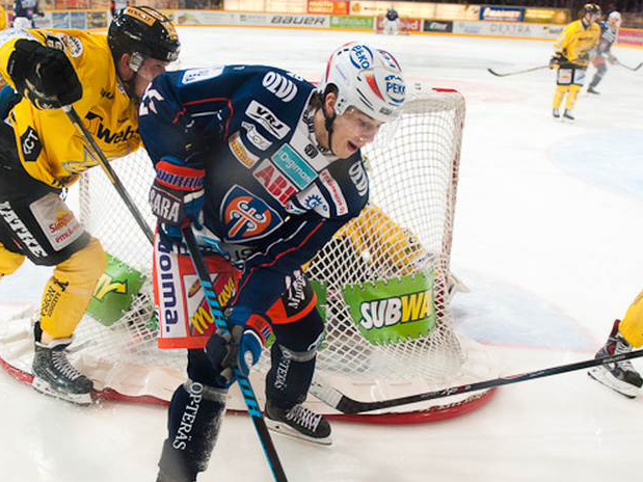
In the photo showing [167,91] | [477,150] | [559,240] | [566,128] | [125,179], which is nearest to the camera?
[167,91]

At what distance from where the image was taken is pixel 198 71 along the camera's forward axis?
2061 mm

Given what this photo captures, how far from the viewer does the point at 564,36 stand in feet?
32.5

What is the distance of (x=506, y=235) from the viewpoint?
5.02 meters

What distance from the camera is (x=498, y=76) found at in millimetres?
13758

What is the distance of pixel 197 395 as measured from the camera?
1.99 meters

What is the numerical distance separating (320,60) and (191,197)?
1361 centimetres

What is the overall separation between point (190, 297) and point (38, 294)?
1.89m

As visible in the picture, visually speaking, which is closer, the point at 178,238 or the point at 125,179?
the point at 178,238

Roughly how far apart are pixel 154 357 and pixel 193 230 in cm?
105

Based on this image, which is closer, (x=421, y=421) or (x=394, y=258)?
(x=421, y=421)

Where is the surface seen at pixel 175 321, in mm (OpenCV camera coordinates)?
(-403, 222, 2074)

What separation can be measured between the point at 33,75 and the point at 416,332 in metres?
1.73

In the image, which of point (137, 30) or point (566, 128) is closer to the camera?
point (137, 30)

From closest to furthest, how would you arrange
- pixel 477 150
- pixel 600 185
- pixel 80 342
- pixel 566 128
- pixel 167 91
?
pixel 167 91, pixel 80 342, pixel 600 185, pixel 477 150, pixel 566 128

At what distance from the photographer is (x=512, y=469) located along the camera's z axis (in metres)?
2.50

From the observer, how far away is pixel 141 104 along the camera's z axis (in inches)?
79.9

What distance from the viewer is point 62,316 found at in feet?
8.81

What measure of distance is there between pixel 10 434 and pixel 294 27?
1051 inches

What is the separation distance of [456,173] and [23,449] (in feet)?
6.36

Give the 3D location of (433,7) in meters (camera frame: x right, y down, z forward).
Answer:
(4.01, -8.39, 28.85)

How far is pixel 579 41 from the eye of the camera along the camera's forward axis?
32.8 ft

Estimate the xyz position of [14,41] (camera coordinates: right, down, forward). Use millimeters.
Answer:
(-946, -613, 2350)
